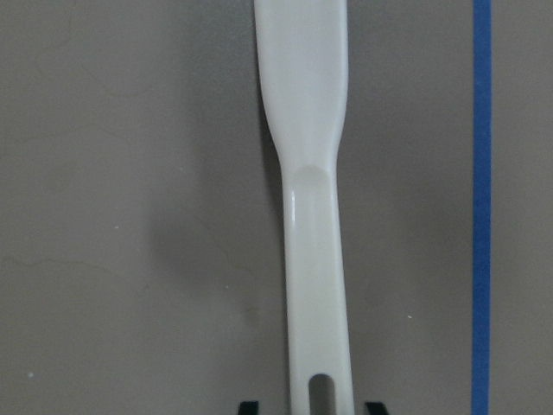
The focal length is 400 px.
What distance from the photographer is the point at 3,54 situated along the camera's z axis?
222mm

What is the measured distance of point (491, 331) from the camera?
0.227m

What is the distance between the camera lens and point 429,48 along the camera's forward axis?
0.728 ft

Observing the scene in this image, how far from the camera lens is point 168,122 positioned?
8.79 inches

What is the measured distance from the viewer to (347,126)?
8.79 inches

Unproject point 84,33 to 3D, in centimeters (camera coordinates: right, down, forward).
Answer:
(-10.7, -9.6, 22.2)

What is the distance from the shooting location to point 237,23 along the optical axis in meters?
0.221

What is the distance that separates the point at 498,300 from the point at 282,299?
123mm

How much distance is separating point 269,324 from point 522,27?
21.9cm

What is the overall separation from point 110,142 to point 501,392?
264 millimetres

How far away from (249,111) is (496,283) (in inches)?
6.69

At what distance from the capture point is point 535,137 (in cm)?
22.4

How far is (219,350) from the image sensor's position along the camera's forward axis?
22.7 cm

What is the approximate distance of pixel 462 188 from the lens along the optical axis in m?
0.224

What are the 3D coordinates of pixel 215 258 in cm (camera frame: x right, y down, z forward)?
(-3.5, 2.9, 22.6)

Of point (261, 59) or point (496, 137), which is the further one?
point (496, 137)

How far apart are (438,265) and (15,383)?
0.251 meters

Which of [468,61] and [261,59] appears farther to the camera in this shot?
[468,61]

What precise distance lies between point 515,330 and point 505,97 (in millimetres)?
132

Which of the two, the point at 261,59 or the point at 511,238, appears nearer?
the point at 261,59

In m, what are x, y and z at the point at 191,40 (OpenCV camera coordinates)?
(-0.048, -0.092, 0.221)
